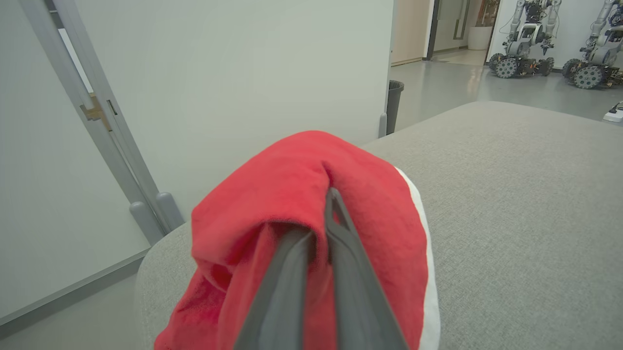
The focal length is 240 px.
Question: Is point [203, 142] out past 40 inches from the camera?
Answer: no

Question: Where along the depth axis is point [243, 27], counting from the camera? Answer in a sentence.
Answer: The estimated depth of point [243, 27] from the camera is 24.3 inches.

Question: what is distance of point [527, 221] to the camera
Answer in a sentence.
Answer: From the lens, point [527, 221] is about 12.1 inches away.

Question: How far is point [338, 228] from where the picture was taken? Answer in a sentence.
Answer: The depth of point [338, 228] is 3.1 inches.

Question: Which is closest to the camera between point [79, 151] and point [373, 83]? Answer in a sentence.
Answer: Between point [79, 151] and point [373, 83], the lens is nearest to point [79, 151].

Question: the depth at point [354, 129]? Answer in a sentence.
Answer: The distance from the camera to point [354, 129] is 40.5 inches.

